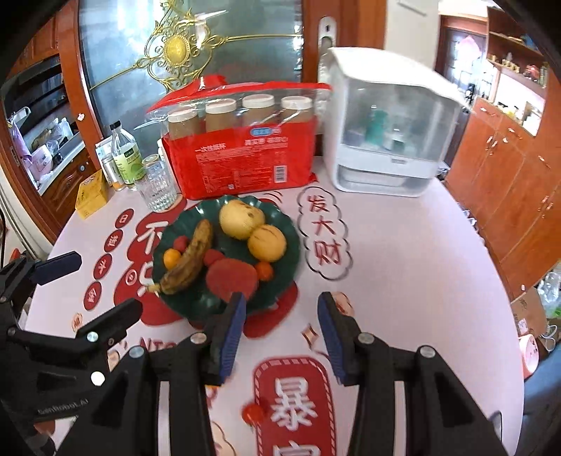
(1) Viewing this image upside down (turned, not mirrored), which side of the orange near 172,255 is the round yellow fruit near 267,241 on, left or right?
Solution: left
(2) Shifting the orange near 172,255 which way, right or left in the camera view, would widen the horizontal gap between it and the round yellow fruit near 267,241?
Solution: left
